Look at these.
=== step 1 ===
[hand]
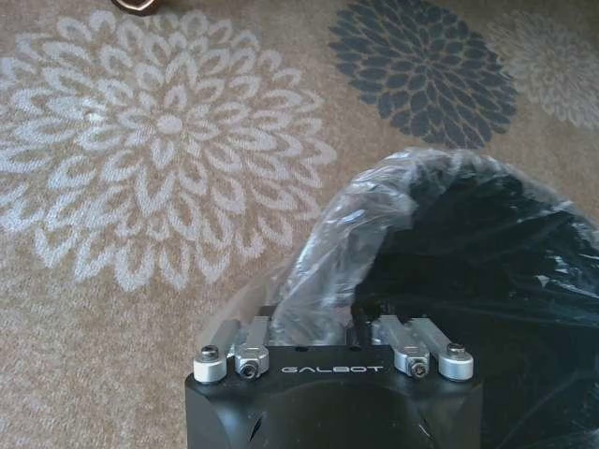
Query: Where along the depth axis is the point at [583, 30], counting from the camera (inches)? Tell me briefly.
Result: Depth: 34.8 inches.
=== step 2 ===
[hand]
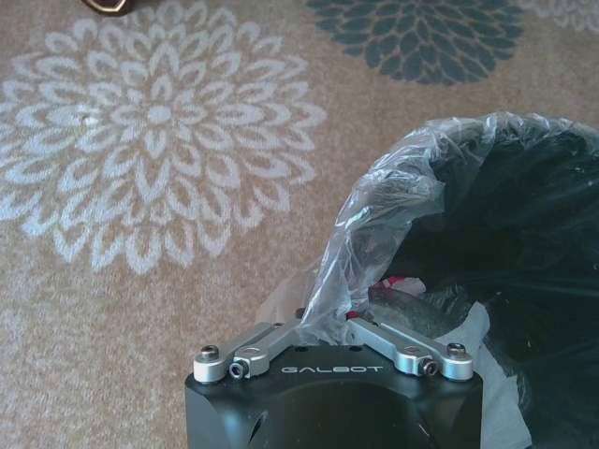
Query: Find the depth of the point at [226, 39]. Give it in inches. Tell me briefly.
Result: 22.3 inches.
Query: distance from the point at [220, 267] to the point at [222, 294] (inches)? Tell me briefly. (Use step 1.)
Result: 1.2 inches or so.
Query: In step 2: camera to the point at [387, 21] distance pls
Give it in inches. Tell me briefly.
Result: Estimated at 24.2 inches.
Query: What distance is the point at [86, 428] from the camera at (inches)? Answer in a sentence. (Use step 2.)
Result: The depth is 14.3 inches.
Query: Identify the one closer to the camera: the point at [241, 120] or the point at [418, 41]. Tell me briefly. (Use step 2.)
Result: The point at [241, 120].
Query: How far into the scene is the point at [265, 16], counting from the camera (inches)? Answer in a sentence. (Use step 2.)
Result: I'd say 23.3 inches.
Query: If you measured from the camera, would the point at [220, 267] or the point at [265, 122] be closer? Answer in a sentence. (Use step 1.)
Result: The point at [220, 267] is nearer the lens.
